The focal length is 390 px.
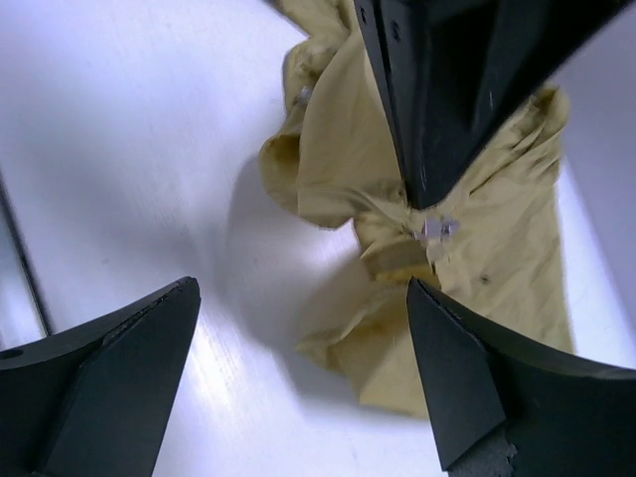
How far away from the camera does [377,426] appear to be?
32.0cm

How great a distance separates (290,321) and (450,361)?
8.17 inches

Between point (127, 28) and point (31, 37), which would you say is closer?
point (31, 37)

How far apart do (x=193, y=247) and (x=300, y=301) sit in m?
0.093

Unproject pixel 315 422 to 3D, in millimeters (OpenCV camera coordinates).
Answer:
(-2, 134, 292)

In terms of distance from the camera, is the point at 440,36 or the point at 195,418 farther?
the point at 195,418

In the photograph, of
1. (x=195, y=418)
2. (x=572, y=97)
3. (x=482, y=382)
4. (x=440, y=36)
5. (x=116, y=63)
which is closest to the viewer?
(x=482, y=382)

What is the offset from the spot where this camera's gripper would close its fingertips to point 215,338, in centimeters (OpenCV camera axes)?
(-6.5, 4.8, 11.8)

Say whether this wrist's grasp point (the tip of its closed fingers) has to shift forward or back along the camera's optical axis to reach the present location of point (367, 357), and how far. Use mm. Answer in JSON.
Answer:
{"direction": "forward", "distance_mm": 122}

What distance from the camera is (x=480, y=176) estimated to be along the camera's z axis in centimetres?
46.6

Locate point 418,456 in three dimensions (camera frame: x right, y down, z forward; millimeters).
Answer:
(88, 185, 336)

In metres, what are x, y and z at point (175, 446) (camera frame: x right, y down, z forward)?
(-0.089, 0.126, 0.240)

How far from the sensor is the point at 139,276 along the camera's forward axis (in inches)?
9.89

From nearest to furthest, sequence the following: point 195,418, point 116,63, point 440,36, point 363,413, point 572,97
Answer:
point 440,36, point 195,418, point 116,63, point 363,413, point 572,97

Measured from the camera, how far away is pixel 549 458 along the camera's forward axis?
0.209 ft

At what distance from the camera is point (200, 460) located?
0.245 meters

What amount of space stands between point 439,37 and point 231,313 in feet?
0.736

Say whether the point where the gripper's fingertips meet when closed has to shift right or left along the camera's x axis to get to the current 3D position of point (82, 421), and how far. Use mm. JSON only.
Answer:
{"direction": "left", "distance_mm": 41}

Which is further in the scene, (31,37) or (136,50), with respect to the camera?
(136,50)

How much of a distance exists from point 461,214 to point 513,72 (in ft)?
1.005

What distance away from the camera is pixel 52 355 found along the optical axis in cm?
7.4

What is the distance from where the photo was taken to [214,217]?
28.8 cm

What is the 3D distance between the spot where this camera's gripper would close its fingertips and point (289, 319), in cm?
15.8

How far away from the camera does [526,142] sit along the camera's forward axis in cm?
52.7

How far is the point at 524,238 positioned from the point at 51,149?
1.577ft

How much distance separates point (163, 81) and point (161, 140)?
0.049 m

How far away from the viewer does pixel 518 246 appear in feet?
1.519
